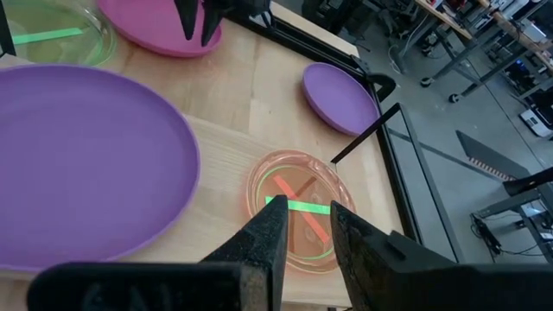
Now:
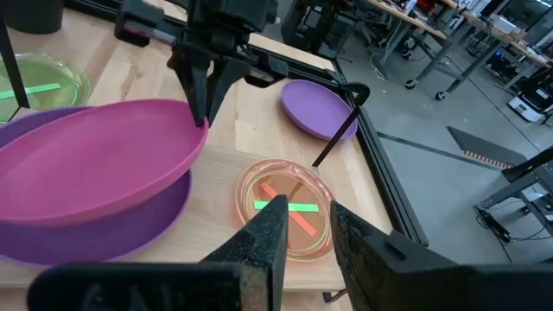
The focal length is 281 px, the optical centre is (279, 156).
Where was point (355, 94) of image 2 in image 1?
[378, 86]
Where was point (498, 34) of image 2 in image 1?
[527, 41]
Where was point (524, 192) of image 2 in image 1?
[523, 207]
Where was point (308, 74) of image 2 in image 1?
[332, 58]
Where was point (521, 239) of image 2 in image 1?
[512, 253]
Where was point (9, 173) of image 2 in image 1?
out of view
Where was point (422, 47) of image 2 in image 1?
[444, 44]
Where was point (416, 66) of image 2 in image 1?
[435, 64]
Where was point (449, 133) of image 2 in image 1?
[457, 137]
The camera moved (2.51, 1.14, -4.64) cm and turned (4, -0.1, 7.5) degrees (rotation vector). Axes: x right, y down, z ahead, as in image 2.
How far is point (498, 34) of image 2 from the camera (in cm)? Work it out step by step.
Same point in image 1: (527, 41)
Lens distortion: small
Corrected for the turn = (527, 41) rotated by (-4, 0.1, -7.5) degrees = (505, 33)
Parallax in x = 505 - 498 = 7 px, too small to triangulate
Depth ~ 299.3 cm
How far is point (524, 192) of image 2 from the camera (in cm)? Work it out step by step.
Same point in image 1: (523, 207)
Lens distortion: small
Corrected for the turn = (523, 207) rotated by (-4, 0.1, -7.5) degrees = (533, 195)
Parallax in x = 533 - 524 = 9 px, too small to triangulate
Depth ~ 220.3 cm
